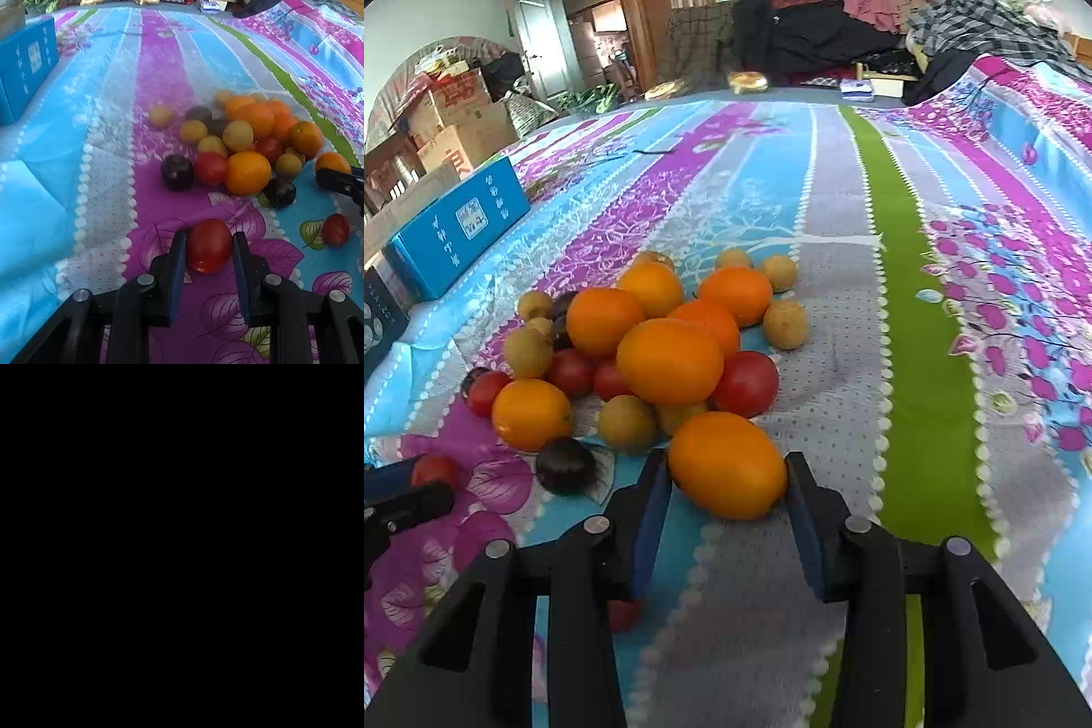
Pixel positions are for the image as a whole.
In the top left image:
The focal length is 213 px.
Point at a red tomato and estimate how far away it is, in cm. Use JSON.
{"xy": [209, 246], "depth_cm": 11.0}
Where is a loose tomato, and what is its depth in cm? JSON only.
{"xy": [336, 230], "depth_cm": 14.5}
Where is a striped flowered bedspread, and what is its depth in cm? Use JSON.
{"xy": [113, 141], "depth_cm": 16.3}
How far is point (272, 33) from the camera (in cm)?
65.7
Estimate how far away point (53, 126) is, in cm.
15.2
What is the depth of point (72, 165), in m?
0.137
